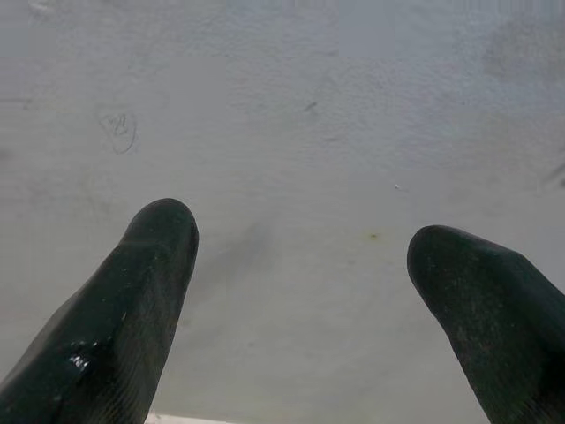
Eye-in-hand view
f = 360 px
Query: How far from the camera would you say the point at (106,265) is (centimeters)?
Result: Looks like 6.8 cm.
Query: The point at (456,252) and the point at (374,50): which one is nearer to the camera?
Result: Should be the point at (456,252).
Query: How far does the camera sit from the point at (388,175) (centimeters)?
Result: Approximately 29.9 cm.
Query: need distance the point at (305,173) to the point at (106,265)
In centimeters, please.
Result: Best guess: 24.0 cm.
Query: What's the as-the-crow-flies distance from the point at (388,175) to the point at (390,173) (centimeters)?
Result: Close to 0.2 cm.
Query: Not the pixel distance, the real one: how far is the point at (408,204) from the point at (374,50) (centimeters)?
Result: Approximately 14.0 cm.
